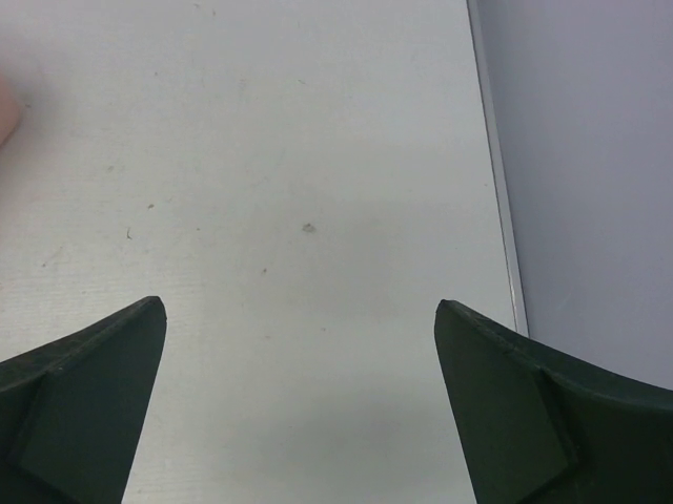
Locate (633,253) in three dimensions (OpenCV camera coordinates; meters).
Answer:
(0.224, 0.001, 0.356)

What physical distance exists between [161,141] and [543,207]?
35.7 centimetres

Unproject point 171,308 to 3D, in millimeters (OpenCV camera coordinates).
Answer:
(-129, 44, 349)

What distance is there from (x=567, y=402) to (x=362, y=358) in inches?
11.96

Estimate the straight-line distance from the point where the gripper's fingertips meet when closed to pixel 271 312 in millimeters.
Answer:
223

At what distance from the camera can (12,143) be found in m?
0.35

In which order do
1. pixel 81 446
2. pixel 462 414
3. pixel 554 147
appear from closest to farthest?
pixel 81 446 → pixel 462 414 → pixel 554 147

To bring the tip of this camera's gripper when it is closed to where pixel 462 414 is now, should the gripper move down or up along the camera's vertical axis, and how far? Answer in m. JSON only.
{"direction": "down", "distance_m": 0.026}

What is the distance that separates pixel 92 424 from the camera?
94 millimetres

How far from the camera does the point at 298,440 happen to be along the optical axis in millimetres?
348

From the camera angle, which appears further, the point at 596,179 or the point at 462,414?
the point at 596,179

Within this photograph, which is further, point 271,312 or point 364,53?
point 364,53

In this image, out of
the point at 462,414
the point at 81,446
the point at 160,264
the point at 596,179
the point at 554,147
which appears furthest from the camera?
the point at 554,147

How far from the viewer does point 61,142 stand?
0.36 metres

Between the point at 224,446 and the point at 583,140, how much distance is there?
383 mm

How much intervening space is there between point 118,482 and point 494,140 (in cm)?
44.8

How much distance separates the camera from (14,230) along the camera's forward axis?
13.21 inches

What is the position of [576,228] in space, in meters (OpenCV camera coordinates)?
(0.209, -0.021, 0.409)

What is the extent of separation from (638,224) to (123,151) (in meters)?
0.41

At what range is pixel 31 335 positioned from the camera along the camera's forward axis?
0.32m

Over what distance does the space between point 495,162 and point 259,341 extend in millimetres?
290

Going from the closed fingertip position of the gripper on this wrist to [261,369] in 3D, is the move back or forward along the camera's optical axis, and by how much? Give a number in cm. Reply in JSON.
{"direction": "forward", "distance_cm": 20.5}

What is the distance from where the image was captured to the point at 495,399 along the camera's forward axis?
0.344 feet

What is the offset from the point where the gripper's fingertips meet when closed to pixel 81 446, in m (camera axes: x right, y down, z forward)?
(-0.040, 0.022, -0.059)

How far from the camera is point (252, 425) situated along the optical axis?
343 mm

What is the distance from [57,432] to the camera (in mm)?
81

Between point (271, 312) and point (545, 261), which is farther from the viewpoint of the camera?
point (545, 261)
